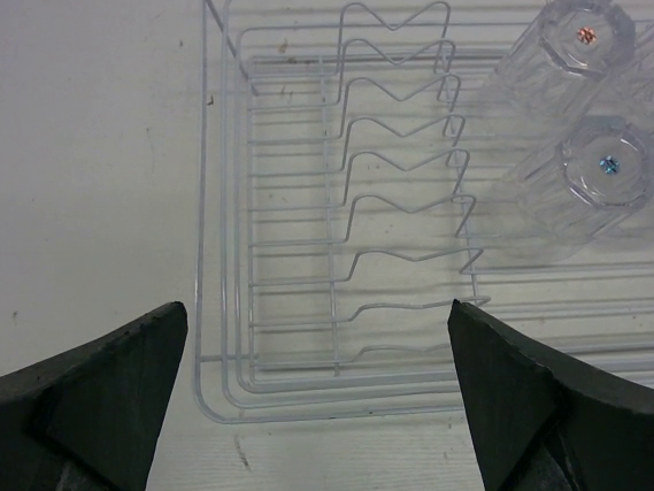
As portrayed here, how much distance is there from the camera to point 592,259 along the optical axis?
1.212 ft

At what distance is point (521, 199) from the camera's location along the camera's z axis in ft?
1.089

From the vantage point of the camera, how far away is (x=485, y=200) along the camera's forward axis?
1.250ft

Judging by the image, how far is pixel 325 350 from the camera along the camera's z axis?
34.9 cm

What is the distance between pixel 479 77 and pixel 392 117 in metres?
0.093

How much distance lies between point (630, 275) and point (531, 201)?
13.5cm

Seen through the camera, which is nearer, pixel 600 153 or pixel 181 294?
pixel 600 153

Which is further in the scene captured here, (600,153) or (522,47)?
(522,47)

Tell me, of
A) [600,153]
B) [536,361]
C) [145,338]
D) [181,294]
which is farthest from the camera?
[181,294]

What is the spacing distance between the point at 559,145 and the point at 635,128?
0.051 meters

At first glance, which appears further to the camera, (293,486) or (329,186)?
(329,186)

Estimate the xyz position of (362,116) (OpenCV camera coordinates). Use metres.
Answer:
(0.032, -0.113, 0.399)

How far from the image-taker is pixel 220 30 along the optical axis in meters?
0.423

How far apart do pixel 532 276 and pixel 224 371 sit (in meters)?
0.260

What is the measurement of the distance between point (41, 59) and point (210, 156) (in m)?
0.184

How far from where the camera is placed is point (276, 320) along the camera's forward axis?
35.4 cm

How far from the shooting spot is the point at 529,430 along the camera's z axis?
0.296 feet

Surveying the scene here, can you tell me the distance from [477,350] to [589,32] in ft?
0.912

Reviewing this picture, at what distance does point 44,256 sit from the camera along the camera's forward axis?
36.6cm

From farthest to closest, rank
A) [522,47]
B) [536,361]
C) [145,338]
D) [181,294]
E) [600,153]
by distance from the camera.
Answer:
[181,294] → [522,47] → [600,153] → [145,338] → [536,361]

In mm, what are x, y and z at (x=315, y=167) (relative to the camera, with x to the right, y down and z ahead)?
(-10, -67, 388)

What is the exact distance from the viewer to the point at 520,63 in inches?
12.77

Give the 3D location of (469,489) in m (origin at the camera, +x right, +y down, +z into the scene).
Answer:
(0.106, 0.182, 0.324)
